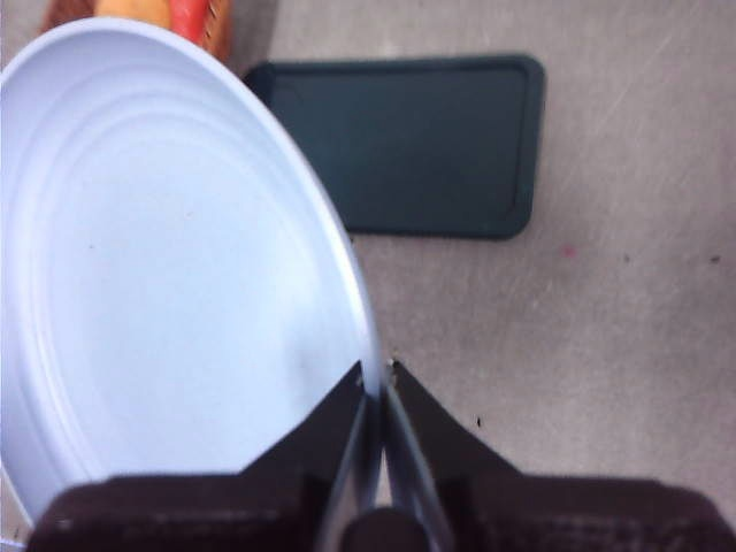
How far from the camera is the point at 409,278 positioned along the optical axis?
375mm

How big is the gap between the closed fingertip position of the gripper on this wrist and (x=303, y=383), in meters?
0.038

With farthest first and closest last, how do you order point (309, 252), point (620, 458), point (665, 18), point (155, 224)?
point (665, 18) → point (620, 458) → point (155, 224) → point (309, 252)

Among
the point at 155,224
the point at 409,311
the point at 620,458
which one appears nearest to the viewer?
the point at 155,224

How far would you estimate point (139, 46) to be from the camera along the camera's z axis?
14.6cm

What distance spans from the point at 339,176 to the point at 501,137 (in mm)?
128

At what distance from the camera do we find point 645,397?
316 mm

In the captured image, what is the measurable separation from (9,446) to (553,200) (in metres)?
0.339

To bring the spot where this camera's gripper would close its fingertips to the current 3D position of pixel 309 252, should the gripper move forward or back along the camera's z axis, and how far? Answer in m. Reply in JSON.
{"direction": "forward", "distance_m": 0.019}

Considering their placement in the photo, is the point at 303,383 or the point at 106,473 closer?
the point at 303,383

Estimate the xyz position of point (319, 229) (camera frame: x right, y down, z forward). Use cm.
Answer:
(-1.5, -1.1, 13.2)

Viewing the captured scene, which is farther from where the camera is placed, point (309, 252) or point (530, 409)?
point (530, 409)

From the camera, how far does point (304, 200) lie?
5.24 inches

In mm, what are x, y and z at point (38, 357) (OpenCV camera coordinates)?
(-133, 32, 204)

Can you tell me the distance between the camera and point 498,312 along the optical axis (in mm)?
353

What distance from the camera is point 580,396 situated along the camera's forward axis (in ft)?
1.063

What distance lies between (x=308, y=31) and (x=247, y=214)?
1.265ft

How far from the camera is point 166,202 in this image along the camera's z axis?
0.169 m

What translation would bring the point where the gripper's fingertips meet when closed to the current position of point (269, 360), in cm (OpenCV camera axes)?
(-3.4, -0.3, 3.7)

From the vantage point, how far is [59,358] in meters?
0.203

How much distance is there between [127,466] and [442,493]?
168mm

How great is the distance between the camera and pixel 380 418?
117mm

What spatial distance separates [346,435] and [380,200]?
0.317 metres

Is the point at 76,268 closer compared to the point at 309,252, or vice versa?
the point at 309,252

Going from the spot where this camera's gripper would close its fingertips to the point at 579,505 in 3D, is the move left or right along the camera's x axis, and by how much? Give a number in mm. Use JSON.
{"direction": "right", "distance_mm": 20}

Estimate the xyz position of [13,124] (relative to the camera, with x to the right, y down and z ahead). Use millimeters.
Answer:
(-121, -50, 173)

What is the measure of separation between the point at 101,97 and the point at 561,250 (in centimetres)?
29.1
